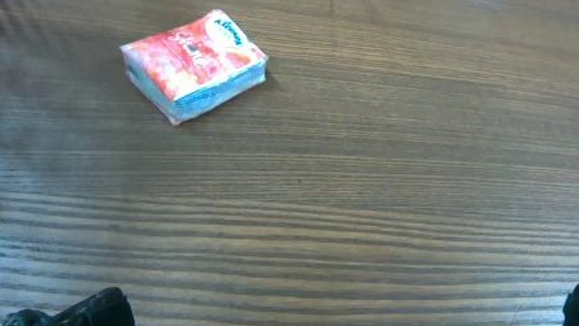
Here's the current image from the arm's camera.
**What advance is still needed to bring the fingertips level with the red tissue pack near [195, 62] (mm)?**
181 millimetres in the pointing direction.

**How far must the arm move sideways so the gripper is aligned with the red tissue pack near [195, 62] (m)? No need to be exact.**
Looks like 0.09 metres to the left.

